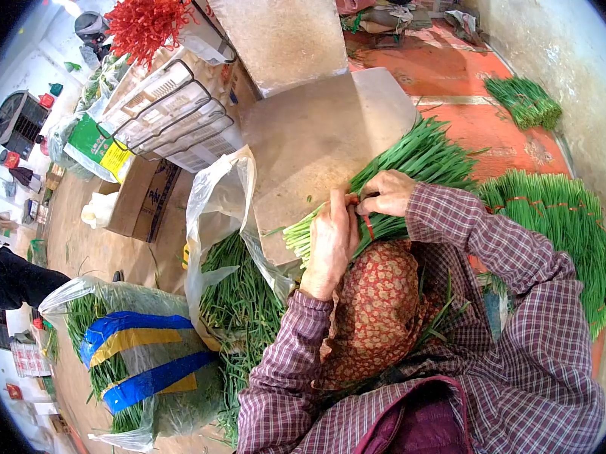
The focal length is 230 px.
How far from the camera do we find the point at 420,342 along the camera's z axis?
1.170 ft

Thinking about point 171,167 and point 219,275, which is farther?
point 171,167

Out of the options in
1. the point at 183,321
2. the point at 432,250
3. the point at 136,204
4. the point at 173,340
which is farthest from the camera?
the point at 136,204

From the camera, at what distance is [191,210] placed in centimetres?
44.7

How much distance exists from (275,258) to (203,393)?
1.708 feet

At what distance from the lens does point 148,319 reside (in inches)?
20.39

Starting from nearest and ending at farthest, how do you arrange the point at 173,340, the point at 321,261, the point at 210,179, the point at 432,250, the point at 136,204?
1. the point at 321,261
2. the point at 210,179
3. the point at 432,250
4. the point at 173,340
5. the point at 136,204

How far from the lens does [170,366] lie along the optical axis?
47.1 centimetres

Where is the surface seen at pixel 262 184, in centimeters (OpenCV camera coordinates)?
(-8.9, -9.3, 49.5)

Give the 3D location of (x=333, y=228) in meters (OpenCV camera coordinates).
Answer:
(0.038, 0.002, 0.298)

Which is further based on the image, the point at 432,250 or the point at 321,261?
the point at 432,250

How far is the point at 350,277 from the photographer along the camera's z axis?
14.02 inches

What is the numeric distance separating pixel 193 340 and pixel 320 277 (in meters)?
0.604

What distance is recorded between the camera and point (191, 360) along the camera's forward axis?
0.569m

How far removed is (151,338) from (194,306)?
193 mm

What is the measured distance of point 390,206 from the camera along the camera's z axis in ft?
0.907

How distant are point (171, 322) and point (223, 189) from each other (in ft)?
1.476

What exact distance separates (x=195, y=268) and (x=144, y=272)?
0.714 metres

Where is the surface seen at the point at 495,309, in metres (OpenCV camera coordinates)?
(0.701, 0.306, 0.594)

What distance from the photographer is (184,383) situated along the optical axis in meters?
0.477

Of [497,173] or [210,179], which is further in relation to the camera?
[497,173]

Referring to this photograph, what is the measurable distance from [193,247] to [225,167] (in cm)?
26.3

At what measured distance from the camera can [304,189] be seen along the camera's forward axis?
1.534 ft
